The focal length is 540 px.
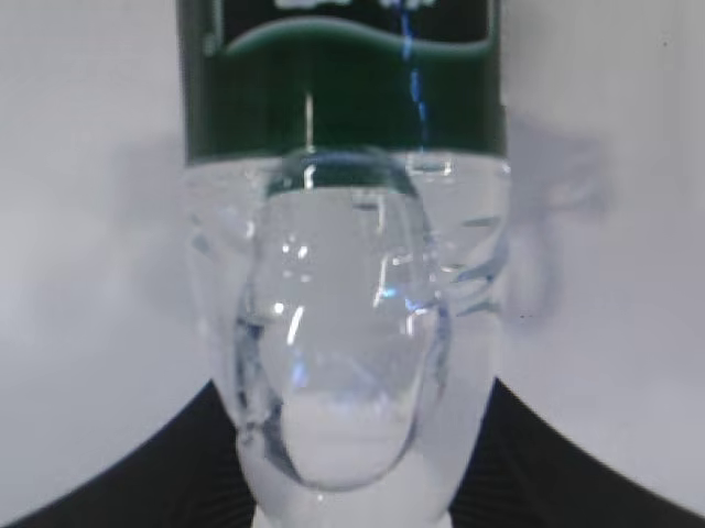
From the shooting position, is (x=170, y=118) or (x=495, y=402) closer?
(x=495, y=402)

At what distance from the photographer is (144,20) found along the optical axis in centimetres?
16.9

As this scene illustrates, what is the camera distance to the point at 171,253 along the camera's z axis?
0.586 feet

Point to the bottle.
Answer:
(350,331)

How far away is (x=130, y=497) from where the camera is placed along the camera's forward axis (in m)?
0.07

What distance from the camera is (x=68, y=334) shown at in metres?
0.18

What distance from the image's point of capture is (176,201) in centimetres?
17.6

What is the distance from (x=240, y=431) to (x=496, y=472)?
39 millimetres

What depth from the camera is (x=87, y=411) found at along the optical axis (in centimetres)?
18.6

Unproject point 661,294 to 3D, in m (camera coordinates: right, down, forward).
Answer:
(0.103, 0.017, 0.183)

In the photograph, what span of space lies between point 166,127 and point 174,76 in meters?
0.02

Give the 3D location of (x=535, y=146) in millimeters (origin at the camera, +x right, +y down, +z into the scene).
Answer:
(59, -31, 176)

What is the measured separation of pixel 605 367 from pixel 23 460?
0.20 m

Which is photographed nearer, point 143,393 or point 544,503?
point 544,503

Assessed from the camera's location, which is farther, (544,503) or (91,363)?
(91,363)

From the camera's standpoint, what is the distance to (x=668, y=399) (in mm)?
188

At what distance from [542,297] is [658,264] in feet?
0.13

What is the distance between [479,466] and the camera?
3.28 inches
